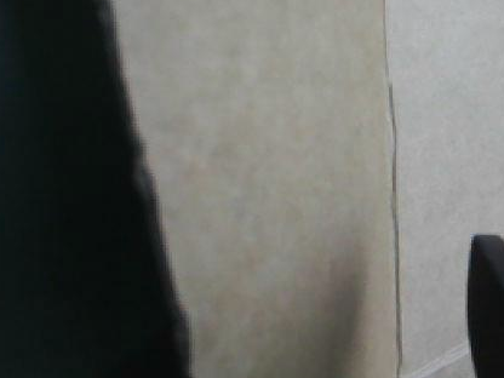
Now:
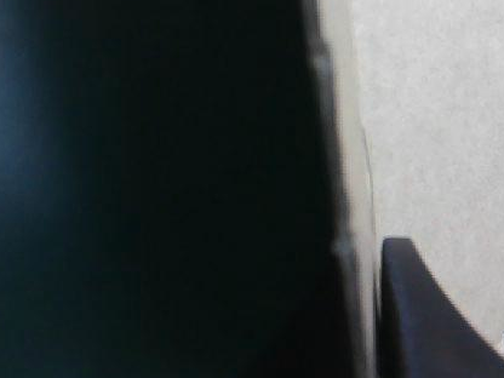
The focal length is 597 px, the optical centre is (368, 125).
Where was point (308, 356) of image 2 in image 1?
on the gripper
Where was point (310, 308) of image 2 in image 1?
on the gripper
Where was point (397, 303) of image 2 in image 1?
on the gripper
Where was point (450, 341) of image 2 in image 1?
on the gripper
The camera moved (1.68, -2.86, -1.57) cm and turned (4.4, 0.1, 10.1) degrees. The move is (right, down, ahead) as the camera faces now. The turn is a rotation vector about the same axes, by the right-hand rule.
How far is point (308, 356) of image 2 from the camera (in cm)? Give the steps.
Match in image 1: it moves with the camera, so can't triangulate
Estimated depth ≈ 7.6 cm
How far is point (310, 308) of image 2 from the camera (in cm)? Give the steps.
Match in image 1: it moves with the camera, so can't triangulate
Estimated depth ≈ 8.8 cm
